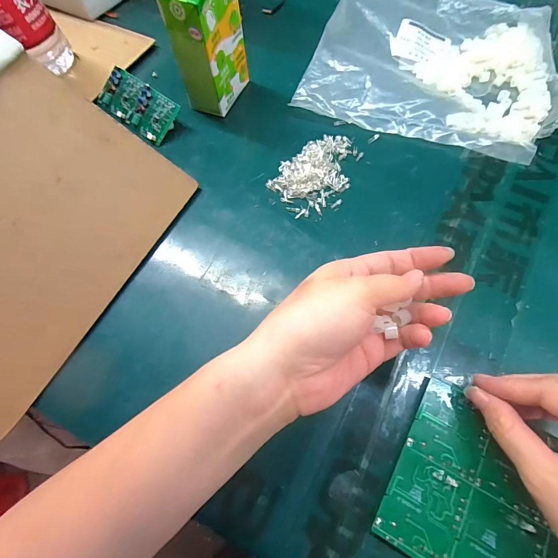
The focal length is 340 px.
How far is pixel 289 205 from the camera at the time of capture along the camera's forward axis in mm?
317

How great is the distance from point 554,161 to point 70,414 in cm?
47.5

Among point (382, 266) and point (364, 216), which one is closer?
point (382, 266)

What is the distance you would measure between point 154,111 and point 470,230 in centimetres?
33.2

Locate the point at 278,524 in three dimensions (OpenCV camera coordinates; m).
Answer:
(0.000, 0.158, 0.220)

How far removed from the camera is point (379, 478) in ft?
0.748

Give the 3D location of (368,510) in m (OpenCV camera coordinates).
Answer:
(0.058, 0.151, 0.222)

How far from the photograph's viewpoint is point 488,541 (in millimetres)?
206

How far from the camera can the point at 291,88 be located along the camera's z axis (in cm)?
37.4

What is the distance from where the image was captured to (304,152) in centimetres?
33.7

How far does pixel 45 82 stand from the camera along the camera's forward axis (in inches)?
11.33

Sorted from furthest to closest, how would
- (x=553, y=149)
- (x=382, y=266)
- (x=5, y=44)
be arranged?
(x=553, y=149)
(x=5, y=44)
(x=382, y=266)

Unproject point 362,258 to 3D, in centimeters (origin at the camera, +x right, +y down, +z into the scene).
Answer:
(5.3, -1.3, 21.8)

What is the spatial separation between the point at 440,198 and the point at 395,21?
0.218 meters

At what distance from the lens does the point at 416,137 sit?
34.0 centimetres

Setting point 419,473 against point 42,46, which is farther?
point 42,46

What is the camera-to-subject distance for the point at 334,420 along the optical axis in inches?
9.64

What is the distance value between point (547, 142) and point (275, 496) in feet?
1.313

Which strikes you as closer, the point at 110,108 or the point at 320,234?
the point at 320,234

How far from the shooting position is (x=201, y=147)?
35.0cm

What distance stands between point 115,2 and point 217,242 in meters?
0.409

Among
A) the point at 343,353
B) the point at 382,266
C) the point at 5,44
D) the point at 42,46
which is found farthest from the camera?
the point at 42,46

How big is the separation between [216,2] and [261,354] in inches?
12.03
